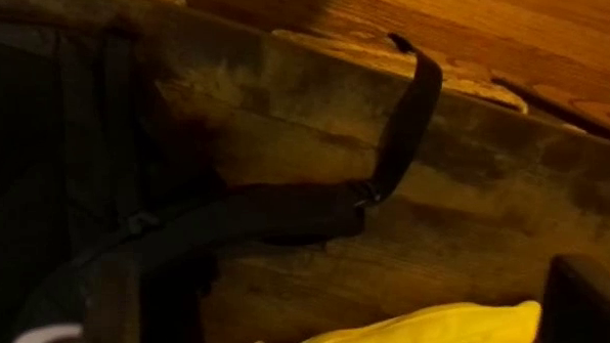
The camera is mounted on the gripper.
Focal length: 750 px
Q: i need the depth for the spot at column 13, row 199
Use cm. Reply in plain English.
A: The distance from the camera to the spot at column 13, row 199 is 44.8 cm.
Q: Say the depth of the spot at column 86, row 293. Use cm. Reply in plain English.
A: In camera coordinates, the spot at column 86, row 293 has a depth of 40.0 cm.
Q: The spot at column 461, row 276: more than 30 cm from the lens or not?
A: Yes
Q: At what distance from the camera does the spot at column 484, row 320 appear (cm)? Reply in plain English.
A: In this image, the depth of the spot at column 484, row 320 is roughly 53.5 cm.
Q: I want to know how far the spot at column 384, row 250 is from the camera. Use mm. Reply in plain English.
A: The depth of the spot at column 384, row 250 is 556 mm.
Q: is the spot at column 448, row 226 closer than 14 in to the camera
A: No
